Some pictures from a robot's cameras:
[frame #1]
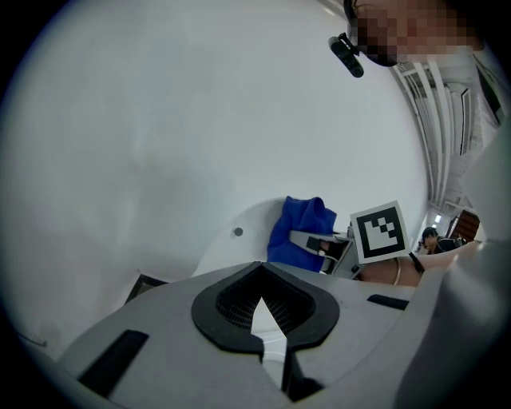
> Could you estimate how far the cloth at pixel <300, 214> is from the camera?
~8.5 in
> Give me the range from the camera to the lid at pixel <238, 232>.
~8.5 in
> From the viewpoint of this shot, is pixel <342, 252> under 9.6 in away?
Yes
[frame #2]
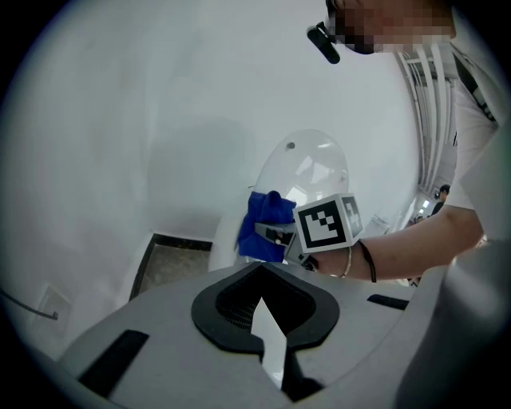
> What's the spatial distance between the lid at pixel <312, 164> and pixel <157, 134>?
~24.1 in
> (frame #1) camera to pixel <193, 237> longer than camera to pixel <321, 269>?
Yes
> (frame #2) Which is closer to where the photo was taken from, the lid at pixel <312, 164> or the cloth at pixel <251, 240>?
The cloth
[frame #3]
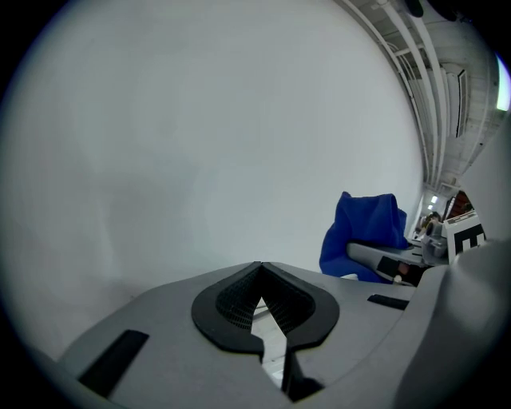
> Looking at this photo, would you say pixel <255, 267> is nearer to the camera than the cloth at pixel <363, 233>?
Yes
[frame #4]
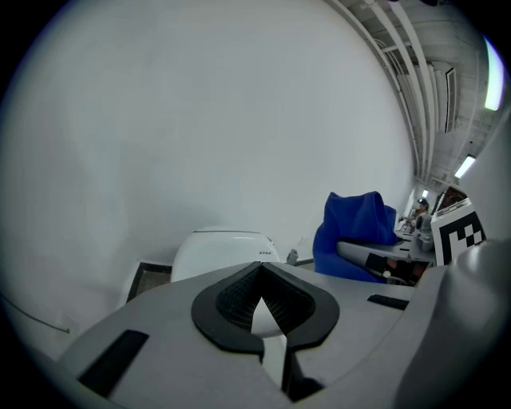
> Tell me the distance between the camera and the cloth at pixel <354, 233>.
~5.0 in
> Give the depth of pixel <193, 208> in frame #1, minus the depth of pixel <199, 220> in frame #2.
-5.9 in
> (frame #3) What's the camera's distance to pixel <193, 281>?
~2.7 in
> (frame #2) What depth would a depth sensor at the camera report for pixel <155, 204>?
~20.1 in
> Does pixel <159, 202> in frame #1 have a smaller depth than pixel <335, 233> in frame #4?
No
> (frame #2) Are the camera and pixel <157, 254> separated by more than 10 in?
Yes
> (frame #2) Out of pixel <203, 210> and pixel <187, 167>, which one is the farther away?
Pixel <203, 210>
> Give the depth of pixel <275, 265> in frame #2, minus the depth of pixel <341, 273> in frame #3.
-1.3 in
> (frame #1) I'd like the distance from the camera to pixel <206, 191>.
~18.1 in
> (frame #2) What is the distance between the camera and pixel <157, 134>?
~14.8 in
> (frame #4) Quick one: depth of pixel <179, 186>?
~20.4 in
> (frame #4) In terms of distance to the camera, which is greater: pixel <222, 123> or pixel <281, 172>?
Pixel <281, 172>
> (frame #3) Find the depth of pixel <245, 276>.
~3.3 in
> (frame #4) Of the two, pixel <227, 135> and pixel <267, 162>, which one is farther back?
Pixel <267, 162>
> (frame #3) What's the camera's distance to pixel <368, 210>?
~4.6 in
